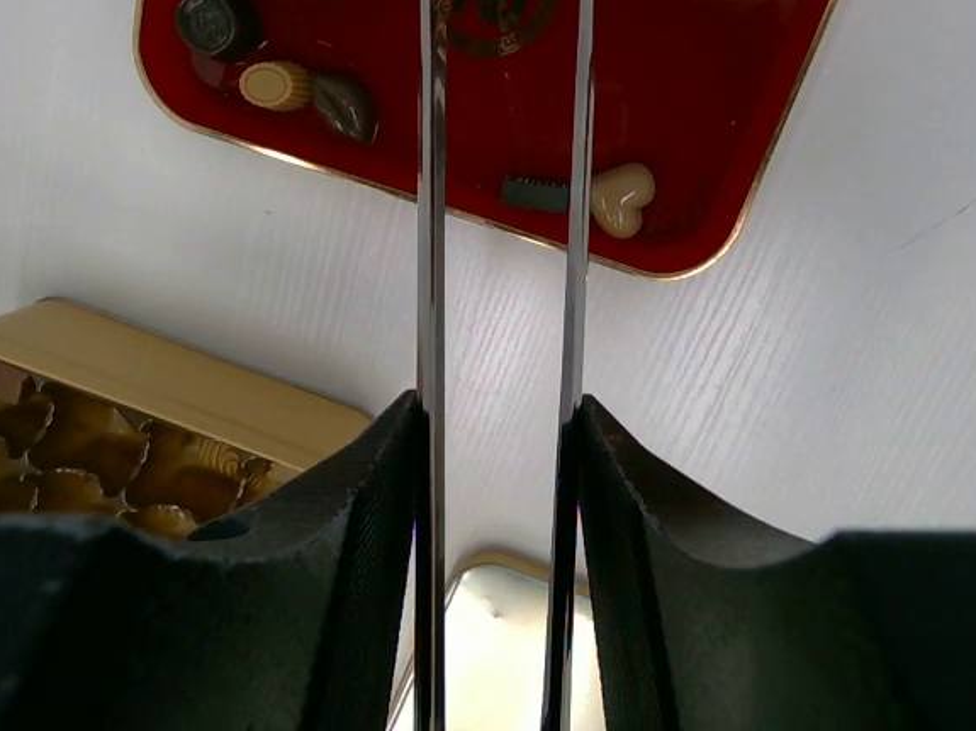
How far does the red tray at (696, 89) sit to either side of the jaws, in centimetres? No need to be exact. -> right: 7 centimetres
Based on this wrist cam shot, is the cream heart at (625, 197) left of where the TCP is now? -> no
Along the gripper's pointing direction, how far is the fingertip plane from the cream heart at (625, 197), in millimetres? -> about 118 millimetres
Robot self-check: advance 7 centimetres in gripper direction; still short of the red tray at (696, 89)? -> yes
